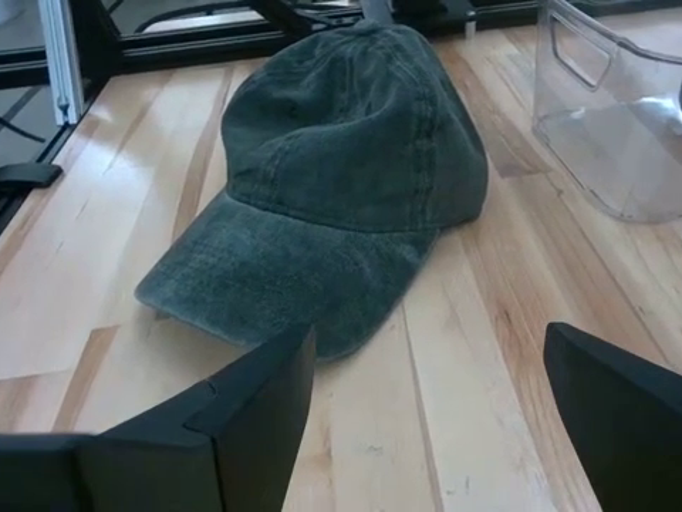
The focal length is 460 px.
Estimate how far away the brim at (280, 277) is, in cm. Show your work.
Physical size: about 13.1 cm
Endpoints: (163, 256), (398, 299)
Size in the image = sqrt((398 - 163)^2 + (299 - 256)^2) = 239 px
Depth = focal length * physical size / size in the image = 460 * 13.1 / 239 = 25.2 cm
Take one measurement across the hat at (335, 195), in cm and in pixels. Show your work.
Physical size: about 14.7 cm
Endpoints: (222, 139), (432, 243)
Size in the image = sqrt((432 - 222)^2 + (243 - 139)^2) = 234 px
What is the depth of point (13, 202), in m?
0.357
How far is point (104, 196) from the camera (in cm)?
35.4
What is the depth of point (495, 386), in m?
0.221
